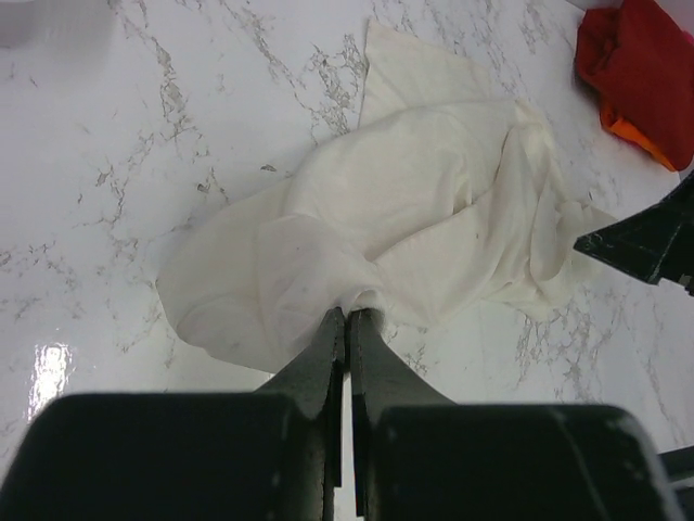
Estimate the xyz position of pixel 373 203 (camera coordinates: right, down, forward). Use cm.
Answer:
(2.1, -5.8, 41.6)

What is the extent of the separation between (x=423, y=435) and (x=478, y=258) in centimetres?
44.8

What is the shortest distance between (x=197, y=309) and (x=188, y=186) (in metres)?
0.108

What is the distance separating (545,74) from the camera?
0.620 meters

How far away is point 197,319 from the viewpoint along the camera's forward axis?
0.987 feet

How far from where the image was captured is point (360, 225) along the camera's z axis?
1.322 ft

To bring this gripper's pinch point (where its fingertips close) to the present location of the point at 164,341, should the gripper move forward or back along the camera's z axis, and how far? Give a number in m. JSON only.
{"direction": "forward", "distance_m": 0.166}

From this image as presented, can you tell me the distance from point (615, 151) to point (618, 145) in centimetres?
1.8

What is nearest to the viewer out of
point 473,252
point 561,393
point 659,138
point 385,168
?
point 385,168

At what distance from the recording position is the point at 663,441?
580mm

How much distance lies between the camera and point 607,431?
0.104ft

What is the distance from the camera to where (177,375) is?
1.034 feet

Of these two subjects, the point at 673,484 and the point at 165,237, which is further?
the point at 673,484

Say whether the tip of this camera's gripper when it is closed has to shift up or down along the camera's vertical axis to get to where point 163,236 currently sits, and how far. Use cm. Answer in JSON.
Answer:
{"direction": "up", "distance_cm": 3.9}

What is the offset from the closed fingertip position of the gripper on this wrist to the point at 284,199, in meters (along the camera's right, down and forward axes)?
(-0.056, -0.073, 0.214)

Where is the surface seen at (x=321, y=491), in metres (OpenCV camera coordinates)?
(-0.005, 0.034, 0.062)

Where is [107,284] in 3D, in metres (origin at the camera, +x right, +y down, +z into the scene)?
(-0.177, 0.016, 0.305)

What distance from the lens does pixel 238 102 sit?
38.1cm

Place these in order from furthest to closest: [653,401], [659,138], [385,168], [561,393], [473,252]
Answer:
[659,138], [653,401], [561,393], [473,252], [385,168]

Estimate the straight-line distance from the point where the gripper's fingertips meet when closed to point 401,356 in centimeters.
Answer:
27.4

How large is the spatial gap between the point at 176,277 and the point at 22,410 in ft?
0.410

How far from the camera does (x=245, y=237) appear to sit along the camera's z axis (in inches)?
13.21

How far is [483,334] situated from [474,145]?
0.220 metres

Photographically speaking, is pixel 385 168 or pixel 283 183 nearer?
pixel 283 183

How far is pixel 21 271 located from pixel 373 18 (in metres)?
0.425

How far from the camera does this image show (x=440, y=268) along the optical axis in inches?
17.05

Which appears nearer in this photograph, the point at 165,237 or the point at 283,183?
the point at 165,237
